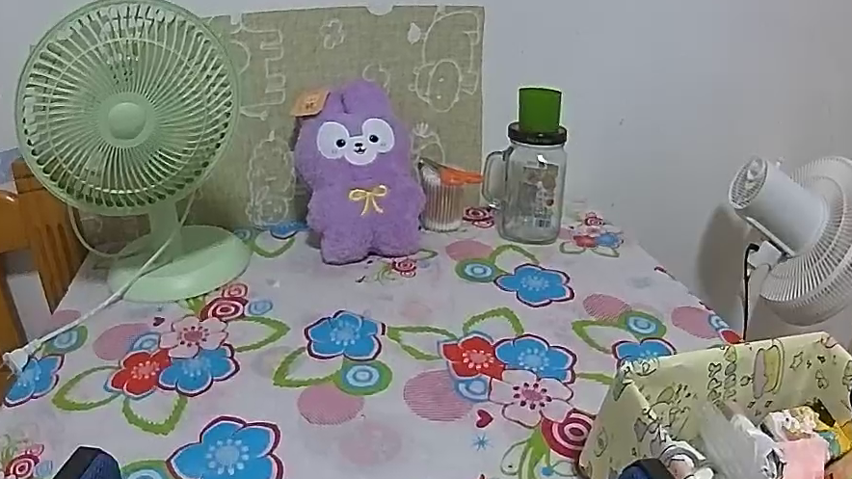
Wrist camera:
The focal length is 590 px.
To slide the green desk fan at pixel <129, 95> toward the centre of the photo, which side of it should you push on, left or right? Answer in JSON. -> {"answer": "left"}
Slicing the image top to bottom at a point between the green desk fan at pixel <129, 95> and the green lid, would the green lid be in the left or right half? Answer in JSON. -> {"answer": "right"}
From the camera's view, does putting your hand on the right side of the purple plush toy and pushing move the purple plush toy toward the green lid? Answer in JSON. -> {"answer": "no"}
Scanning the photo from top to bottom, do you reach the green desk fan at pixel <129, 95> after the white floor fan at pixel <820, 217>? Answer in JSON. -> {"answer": "no"}
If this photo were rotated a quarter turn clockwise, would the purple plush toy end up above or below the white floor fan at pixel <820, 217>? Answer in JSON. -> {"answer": "above"}
